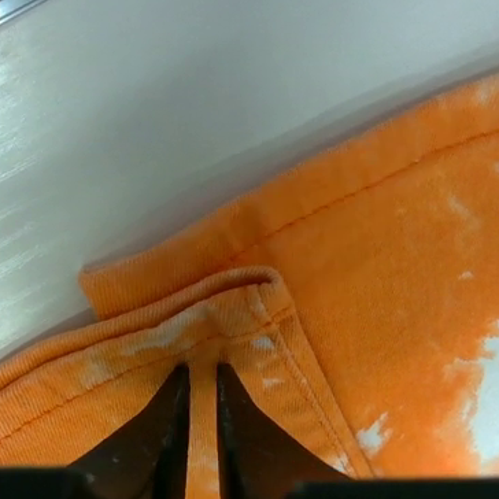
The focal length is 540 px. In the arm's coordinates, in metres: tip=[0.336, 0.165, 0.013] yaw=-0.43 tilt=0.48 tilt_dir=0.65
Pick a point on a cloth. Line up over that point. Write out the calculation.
Cloth: pixel (398, 296)
Going straight down, the gripper lands at: (197, 375)
Gap right in the picture ≈ 0.056 m
Gap up in the picture ≈ 0.020 m
Picture right, in the arm's axes = (cos(yaw), sin(yaw)) = (cos(-0.43), sin(-0.43)) = (0.909, -0.417)
Picture up, in the arm's axes = (-sin(yaw), cos(yaw)) = (0.417, 0.909)
Move = gap right × picture right + gap up × picture up = 0.056 × (0.909, -0.417) + 0.020 × (0.417, 0.909) = (0.059, -0.005) m
Target = tip + move = (0.336, 0.165) + (0.059, -0.005) = (0.395, 0.160) m
Length of the move = √(0.059² + (-0.005)²) = 0.059 m
Lined up before moving (within 0.02 m)? 0.059 ≥ 0.02, so no
